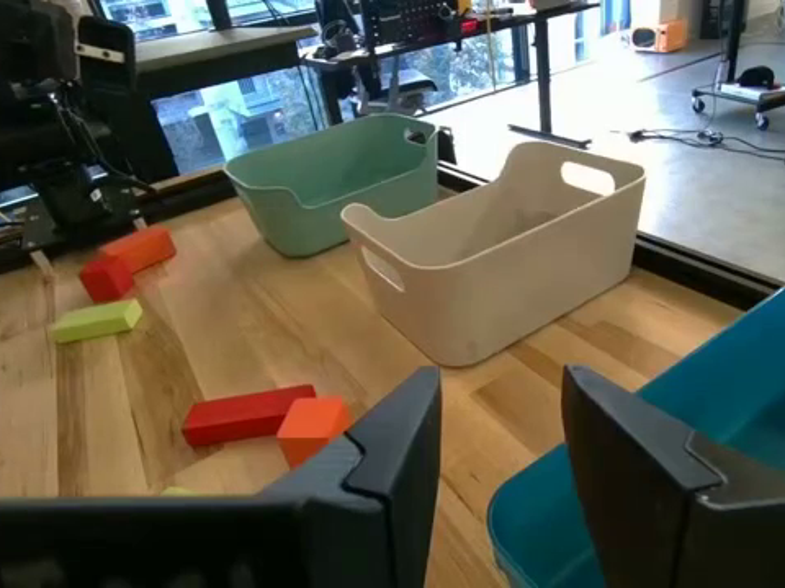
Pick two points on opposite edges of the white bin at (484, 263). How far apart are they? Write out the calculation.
Physical span ≈ 20.1 cm
Edges: (375, 296), (640, 202)
Span in pixels = √((640 - 375)² + (296 - 202)²) = 281 px
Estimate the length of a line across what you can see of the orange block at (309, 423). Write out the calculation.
Physical span ≈ 3.8 cm
Edges: (282, 445), (341, 399)
Span in pixels = √((341 - 282)² + (445 - 399)²) = 75 px
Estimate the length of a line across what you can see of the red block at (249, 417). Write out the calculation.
Physical span ≈ 2.5 cm
Edges: (246, 396), (252, 436)
Span in pixels = √((252 - 246)² + (436 - 396)²) = 40 px
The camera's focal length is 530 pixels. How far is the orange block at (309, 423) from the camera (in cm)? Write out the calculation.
Distance = focal length × physical span / span in pixels = 530 × 3.8 / 75 = 26.9 cm
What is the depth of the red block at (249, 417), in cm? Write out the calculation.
Distance = focal length × physical span / span in pixels = 530 × 2.5 / 40 = 33.1 cm
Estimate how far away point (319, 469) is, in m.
0.065
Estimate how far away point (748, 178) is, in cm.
251.8
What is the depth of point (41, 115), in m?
0.543
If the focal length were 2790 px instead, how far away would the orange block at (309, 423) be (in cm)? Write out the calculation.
Distance = focal length × physical span / span in pixels = 2790 × 3.8 / 75 = 141.4 cm
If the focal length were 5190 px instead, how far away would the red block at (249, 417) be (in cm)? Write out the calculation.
Distance = focal length × physical span / span in pixels = 5190 × 2.5 / 40 = 324.4 cm
